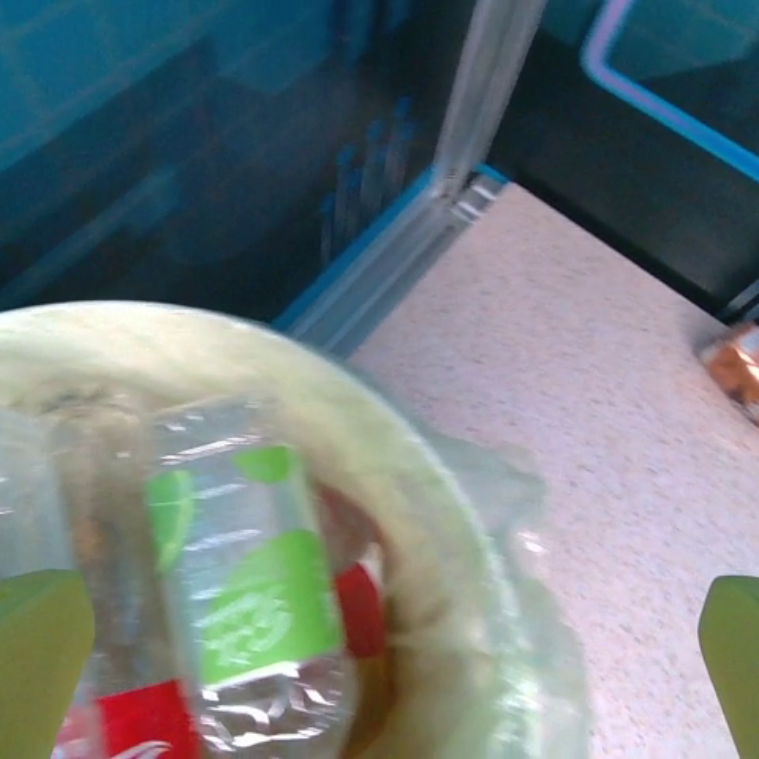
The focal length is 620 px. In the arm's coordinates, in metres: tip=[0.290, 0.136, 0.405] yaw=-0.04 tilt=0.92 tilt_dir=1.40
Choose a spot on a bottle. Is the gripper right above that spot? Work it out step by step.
Bottle: pixel (264, 664)
Where the gripper would land: (332, 639)
Offset right in the image ≈ -0.022 m
Offset up in the image ≈ -0.008 m
Image right, in the arm's axes = (cos(yaw), sin(yaw)) = (cos(-0.04), sin(-0.04)) = (0.999, -0.040)
Image up, in the arm's axes = (-sin(yaw), cos(yaw)) = (0.040, 0.999)
Move = offset right × image right + offset up × image up = -0.022 × (0.999, -0.040) + (-0.008) × (0.040, 0.999) = (-0.022, -0.007) m
Target = tip + move = (0.290, 0.136) + (-0.022, -0.007) = (0.268, 0.129) m
Length of the move = √((-0.022)² + (-0.007)²) = 0.023 m
Lined up (within 0.02 m)? 0.023 ≥ 0.02, so no
